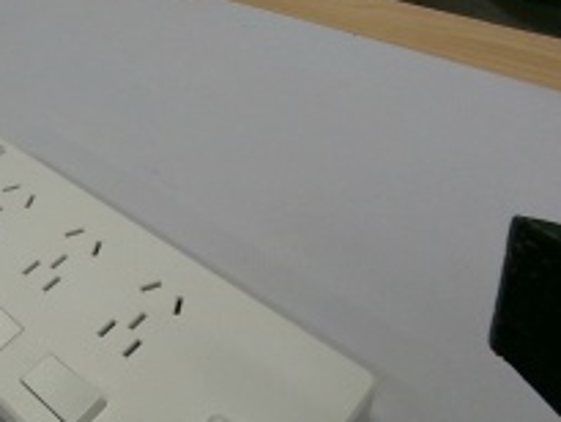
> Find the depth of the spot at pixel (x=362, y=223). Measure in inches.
10.9in.
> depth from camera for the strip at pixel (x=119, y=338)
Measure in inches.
7.8in.
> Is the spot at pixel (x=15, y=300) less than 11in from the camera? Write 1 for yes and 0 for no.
1
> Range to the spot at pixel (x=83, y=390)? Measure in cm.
18.4cm.
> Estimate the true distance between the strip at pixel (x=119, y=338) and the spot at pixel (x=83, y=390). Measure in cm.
2.2cm.
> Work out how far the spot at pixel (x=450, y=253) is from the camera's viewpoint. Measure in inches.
10.6in.
